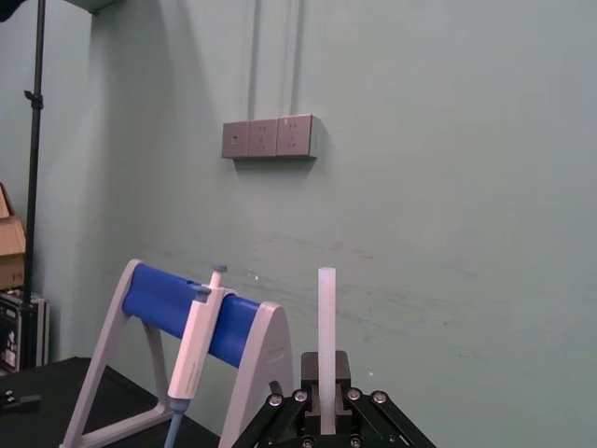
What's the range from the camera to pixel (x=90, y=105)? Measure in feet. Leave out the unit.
4.5
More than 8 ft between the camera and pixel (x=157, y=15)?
nope
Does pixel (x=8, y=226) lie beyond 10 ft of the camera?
nope
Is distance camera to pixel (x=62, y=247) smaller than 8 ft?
yep
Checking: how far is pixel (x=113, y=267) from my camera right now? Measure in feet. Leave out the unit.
4.1
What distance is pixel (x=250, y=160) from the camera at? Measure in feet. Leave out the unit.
3.0
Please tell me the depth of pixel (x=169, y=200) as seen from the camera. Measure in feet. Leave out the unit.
3.6
